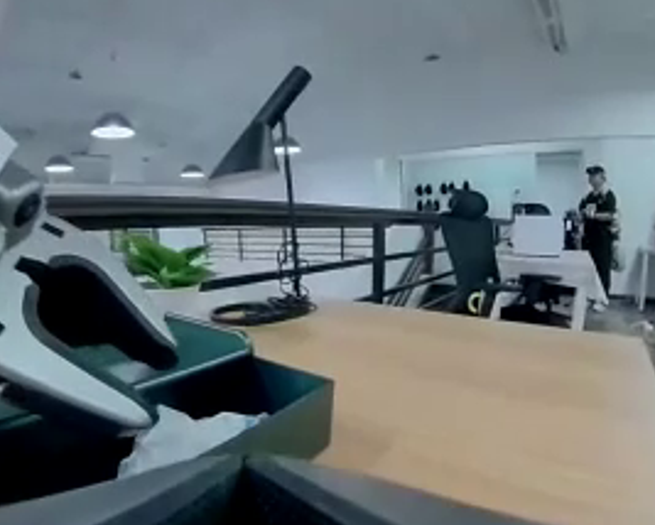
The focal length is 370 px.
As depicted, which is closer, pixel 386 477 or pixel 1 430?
pixel 1 430

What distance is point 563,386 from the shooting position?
42.3 cm

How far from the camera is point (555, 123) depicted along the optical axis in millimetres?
4811

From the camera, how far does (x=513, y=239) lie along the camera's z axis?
2.402 metres

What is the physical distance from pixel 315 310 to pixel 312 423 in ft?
1.779

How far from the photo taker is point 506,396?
16.02 inches

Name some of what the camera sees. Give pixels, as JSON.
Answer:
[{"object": "box", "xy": [280, 403]}]

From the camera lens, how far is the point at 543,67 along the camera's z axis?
476.2 centimetres

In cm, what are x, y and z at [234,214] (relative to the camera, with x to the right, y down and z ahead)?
(-26.8, -14.1, 105.1)

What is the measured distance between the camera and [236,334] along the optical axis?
1.133 feet

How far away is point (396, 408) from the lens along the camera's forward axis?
1.253ft

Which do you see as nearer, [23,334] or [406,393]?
[23,334]

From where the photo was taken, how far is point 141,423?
161 mm

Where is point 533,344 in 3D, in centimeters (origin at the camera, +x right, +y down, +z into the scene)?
(34.1, 13.0, 58.7)

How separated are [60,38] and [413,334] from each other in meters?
4.961

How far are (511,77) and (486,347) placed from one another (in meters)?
5.716

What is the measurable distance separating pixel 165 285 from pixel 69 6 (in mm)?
4288

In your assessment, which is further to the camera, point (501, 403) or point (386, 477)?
point (501, 403)
